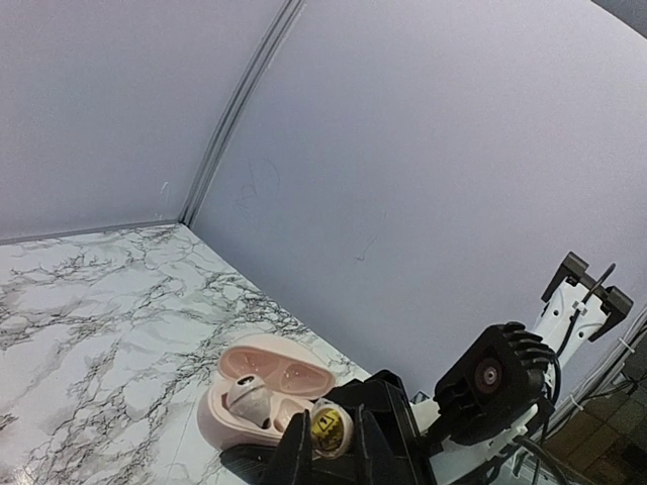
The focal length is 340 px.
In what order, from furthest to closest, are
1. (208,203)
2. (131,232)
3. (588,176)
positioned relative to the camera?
(208,203)
(131,232)
(588,176)

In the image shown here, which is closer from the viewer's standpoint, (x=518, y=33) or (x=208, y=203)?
(x=518, y=33)

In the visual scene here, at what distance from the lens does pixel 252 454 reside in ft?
0.34

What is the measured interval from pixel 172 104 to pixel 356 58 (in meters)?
0.40

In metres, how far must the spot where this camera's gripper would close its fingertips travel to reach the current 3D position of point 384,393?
0.08

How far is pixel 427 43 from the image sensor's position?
23.26 inches

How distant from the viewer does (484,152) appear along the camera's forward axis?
583 mm

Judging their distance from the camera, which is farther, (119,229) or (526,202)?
(119,229)

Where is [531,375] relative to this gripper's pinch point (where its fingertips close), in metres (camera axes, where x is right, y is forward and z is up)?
(0.075, 0.015, 0.005)

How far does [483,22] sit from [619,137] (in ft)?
1.15

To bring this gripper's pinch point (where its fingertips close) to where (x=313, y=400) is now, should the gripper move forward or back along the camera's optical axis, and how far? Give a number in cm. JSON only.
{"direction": "forward", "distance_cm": 3.9}

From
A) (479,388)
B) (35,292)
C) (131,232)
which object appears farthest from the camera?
(131,232)

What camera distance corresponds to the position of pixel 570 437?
1951mm

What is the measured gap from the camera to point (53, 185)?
473 mm

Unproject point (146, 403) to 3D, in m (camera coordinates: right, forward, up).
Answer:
(-0.232, 0.359, -0.195)

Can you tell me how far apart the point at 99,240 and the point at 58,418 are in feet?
1.30

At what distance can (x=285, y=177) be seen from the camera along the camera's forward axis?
2.466ft

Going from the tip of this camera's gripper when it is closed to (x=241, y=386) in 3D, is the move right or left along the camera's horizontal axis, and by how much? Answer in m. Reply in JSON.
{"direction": "left", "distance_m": 0.031}

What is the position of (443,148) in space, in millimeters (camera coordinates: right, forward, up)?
(219, 614, 195)

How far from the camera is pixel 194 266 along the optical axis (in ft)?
2.25

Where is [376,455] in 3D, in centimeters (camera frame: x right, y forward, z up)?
(1.1, 6.7, -4.7)

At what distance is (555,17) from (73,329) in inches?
39.53

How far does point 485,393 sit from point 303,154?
67.4 cm

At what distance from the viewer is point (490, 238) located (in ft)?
1.97

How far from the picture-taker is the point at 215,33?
1.930ft

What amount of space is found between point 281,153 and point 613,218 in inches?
28.18

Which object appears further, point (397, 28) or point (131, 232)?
point (131, 232)
